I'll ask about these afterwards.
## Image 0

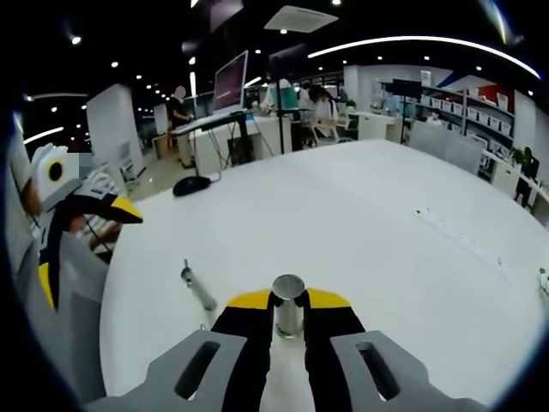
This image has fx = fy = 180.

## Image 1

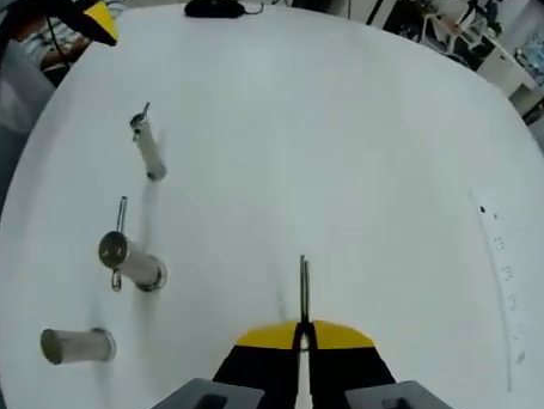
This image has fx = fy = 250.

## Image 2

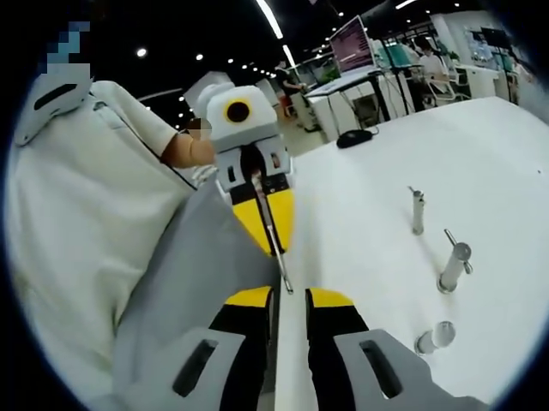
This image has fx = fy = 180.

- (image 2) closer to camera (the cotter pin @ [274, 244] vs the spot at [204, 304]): cotter pin @ [274, 244]
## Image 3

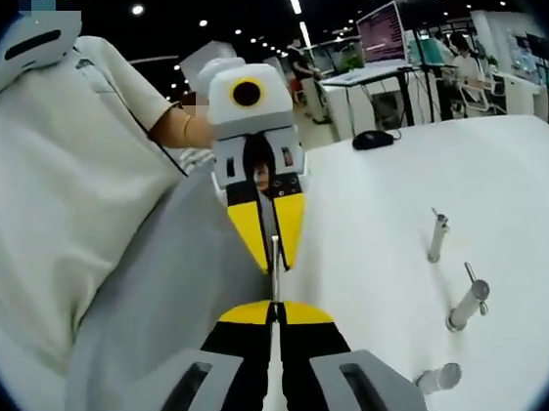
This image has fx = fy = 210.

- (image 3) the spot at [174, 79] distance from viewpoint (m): 3.899
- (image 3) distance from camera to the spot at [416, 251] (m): 0.206
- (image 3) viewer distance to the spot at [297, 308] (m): 0.098
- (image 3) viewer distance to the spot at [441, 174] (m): 0.286
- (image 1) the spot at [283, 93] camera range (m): 0.272
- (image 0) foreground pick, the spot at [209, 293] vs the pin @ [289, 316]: pin @ [289, 316]
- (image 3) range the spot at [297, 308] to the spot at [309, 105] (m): 3.877
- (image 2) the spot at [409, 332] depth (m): 0.114
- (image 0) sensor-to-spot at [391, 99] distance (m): 3.366
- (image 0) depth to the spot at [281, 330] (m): 0.129
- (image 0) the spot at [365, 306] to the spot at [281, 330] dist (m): 0.095
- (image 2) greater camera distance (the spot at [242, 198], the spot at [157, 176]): spot at [157, 176]
